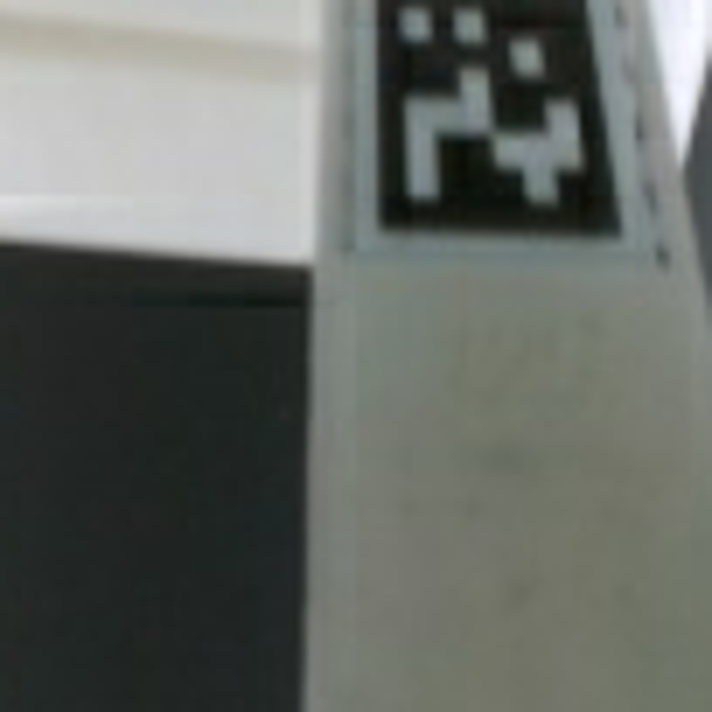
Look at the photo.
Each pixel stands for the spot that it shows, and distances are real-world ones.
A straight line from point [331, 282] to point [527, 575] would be 21 millimetres long.
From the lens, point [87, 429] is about 233 millimetres away.
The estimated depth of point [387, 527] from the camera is 75 millimetres.
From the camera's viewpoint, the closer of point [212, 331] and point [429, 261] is point [429, 261].
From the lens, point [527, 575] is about 73 millimetres away.
